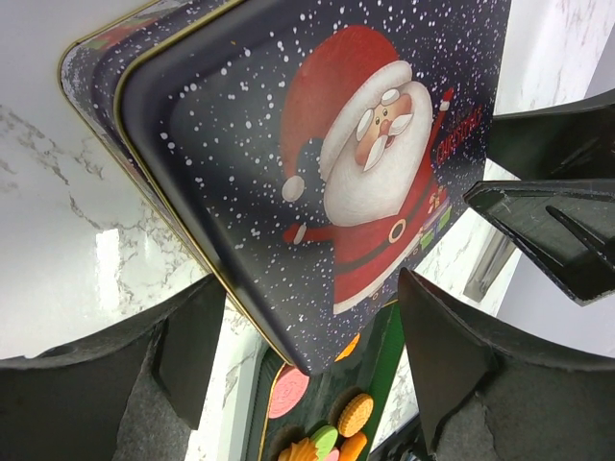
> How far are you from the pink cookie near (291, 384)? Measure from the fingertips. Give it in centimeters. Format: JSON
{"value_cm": 16.2}
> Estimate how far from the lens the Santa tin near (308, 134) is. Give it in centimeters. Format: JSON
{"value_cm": 11.4}
